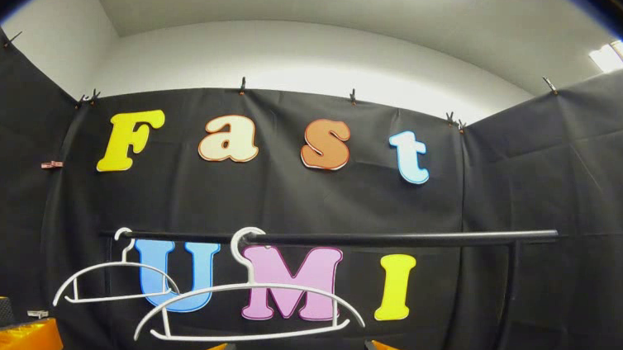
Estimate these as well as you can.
[request] Quick one: depth of the point at (382, 327)? Use a full sentence.
[reply] Seen from the camera, the point at (382, 327) lies at a depth of 32.8 inches.
[request] Tell me how far into the scene the point at (244, 274) sits, measured from the camera. Use a full sentence.
[reply] The depth of the point at (244, 274) is 32.2 inches.
[request] Need depth of the point at (238, 160) from the camera. Use a full sentence.
[reply] From the lens, the point at (238, 160) is about 38.7 inches away.
[request] Estimate the distance between the camera and the point at (463, 310). Use a full sentence.
[reply] Relative to the camera, the point at (463, 310) sits at a depth of 35.6 inches.
[request] I need to know which is nearer the camera, the point at (373, 85) or the point at (244, 126). Use a full sentence.
[reply] From the camera's viewpoint, the closer of the point at (373, 85) and the point at (244, 126) is the point at (244, 126).
[request] Distance, the point at (373, 85) to the point at (244, 126)? Use a full sentence.
[reply] The estimated distance from the point at (244, 126) to the point at (373, 85) is 35.0 inches.
